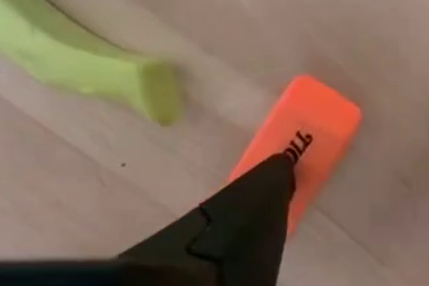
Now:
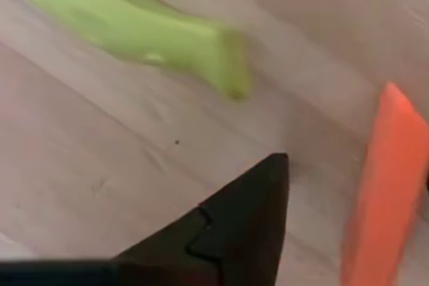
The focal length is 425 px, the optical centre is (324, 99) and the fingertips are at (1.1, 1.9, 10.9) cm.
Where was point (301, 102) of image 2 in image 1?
[234, 126]
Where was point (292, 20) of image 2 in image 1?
[222, 56]
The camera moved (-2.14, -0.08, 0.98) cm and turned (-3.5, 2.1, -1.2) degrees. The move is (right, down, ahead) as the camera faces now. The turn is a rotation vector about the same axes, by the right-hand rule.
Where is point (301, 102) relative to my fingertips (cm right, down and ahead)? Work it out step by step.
Same point in image 1: (234, 126)
Lens distortion: small
With the camera's turn undone = (234, 126) rotated by (3.5, -2.1, 1.2) degrees = (217, 98)
Shift in x = 217 - 301 = -84 px
Pixels from centre = 217 - 324 = -107 px
Depth = (focal length × move right - pixels from centre × move ahead) / shift = (425 × (-2.14) - (-107) × 0.98) / (-84) = (-909.5 - (-104.86)) / (-84) = -804.64 / (-84) = 9.6 cm
Right of the camera = (x - centre x) × depth / focal length = (301 - 324) × 9.6 / 425 = -0.5 cm
Down from the camera = (y - centre y) × depth / focal length = (102 - 99) × 9.6 / 425 = 0.1 cm
From the fingertips = (right, down, depth) - fingertips = (-0.5, 0.1, 9.6) - (1.1, 1.9, 10.9) = (-1.6, -1.8, -1.3) cm
Would closing now pinch that exact spot? no
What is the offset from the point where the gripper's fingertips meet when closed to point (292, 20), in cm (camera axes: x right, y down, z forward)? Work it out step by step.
Same point in image 1: (222, 56)
Lens distortion: small
With the camera's turn undone = (222, 56) rotated by (3.5, -2.1, 1.2) degrees = (206, 27)
Shift in x = 206 - 292 = -86 px
Pixels from centre = 206 - 324 = -118 px
Depth = (focal length × move right - pixels from centre × move ahead) / shift = (425 × (-2.14) - (-118) × 0.98) / (-86) = (-909.5 - (-115.64)) / (-86) = -793.86 / (-86) = 9.2 cm
Right of the camera = (x - centre x) × depth / focal length = (292 - 324) × 9.2 / 425 = -0.7 cm
Down from the camera = (y - centre y) × depth / focal length = (20 - 99) × 9.2 / 425 = -1.7 cm
From the fingertips = (right, down, depth) - fingertips = (-0.7, -1.7, 9.2) - (1.1, 1.9, 10.9) = (-1.8, -3.6, -1.7) cm
Would closing now pinch that exact spot? no
